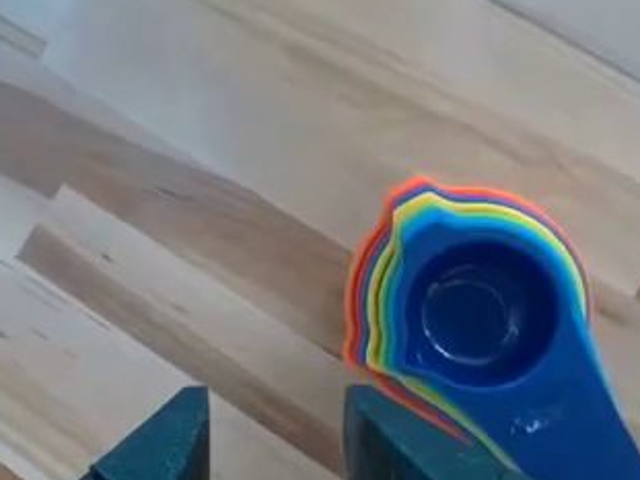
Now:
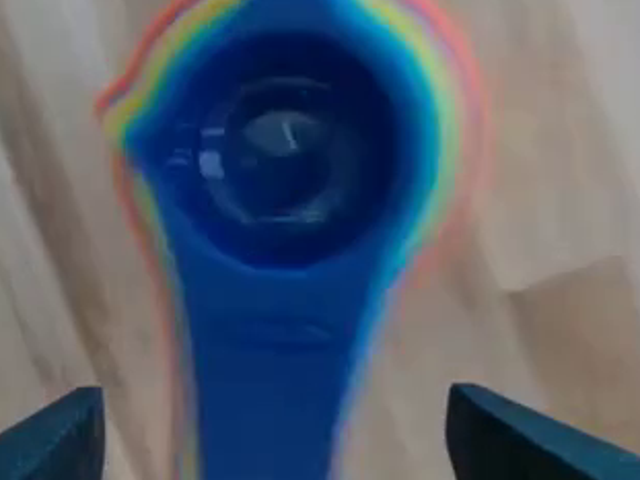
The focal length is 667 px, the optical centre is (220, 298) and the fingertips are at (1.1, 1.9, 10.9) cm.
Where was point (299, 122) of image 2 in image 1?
[471, 291]
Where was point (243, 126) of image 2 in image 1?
[444, 314]
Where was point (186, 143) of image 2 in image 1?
[421, 344]
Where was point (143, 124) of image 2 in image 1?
[393, 349]
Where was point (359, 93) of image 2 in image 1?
[494, 255]
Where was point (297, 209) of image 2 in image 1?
[506, 334]
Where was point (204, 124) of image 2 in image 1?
[423, 329]
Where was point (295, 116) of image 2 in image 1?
[467, 289]
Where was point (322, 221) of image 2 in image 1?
[520, 329]
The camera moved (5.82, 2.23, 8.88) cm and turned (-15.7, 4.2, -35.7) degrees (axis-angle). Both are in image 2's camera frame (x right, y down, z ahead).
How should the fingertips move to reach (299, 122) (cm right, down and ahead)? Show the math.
In image 1: (471, 291)
Lens distortion: small
Without the rotation = (471, 291) rotated by (15.7, -4.2, 35.7) degrees = (434, 252)
Parallax in x = 434 - 299 = 135 px
Pixels from centre = 434 - 220 = 214 px
Depth = (focal length * move right - pixels from centre * move ahead) / parallax = (667 * 5.82 - 214 * 8.88) / 135 = (3881.94 - 1900.32) / 135 = 1981.62 / 135 = 14.7 cm
Right of the camera = (x - centre x) * depth / focal length = (299 - 220) * 14.7 / 667 = 1.7 cm
Down from the camera = (y - centre y) * depth / focal length = (122 - 298) * 14.7 / 667 = -3.9 cm
From the fingertips = (right, down, depth) - fingertips = (1.7, -3.9, 14.7) - (1.1, 1.9, 10.9) = (0.6, -5.8, 3.8) cm
Between the fingers? no
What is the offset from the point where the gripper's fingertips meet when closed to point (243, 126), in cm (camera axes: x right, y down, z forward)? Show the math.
In image 1: (444, 314)
Lens distortion: small
Without the rotation = (444, 314) rotated by (15.7, -4.2, 35.7) degrees = (399, 254)
Parallax in x = 399 - 243 = 156 px
Pixels from centre = 399 - 220 = 179 px
Depth = (focal length * move right - pixels from centre * move ahead) / parallax = (667 * 5.82 - 179 * 8.88) / 156 = (3881.94 - 1589.52) / 156 = 2292.42 / 156 = 14.7 cm
Right of the camera = (x - centre x) * depth / focal length = (243 - 220) * 14.7 / 667 = 0.5 cm
Down from the camera = (y - centre y) * depth / focal length = (126 - 298) * 14.7 / 667 = -3.8 cm
From the fingertips = (right, down, depth) - fingertips = (0.5, -3.8, 14.7) - (1.1, 1.9, 10.9) = (-0.6, -5.7, 3.8) cm
Between the fingers? no
